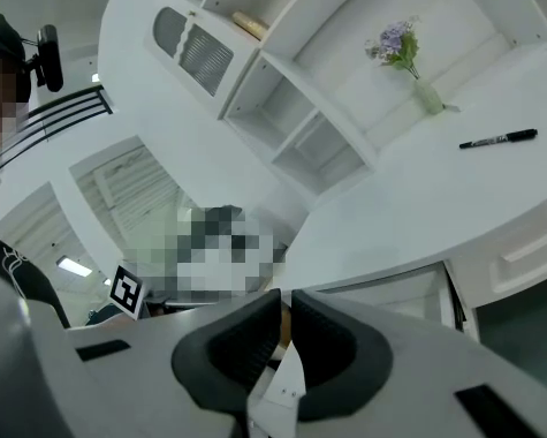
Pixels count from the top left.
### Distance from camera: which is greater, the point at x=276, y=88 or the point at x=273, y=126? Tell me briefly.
The point at x=273, y=126, I'd say.

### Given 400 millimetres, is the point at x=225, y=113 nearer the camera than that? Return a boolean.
False

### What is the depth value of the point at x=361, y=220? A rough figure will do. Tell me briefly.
351 millimetres, roughly.

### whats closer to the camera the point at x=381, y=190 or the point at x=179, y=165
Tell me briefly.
The closer one is the point at x=381, y=190.

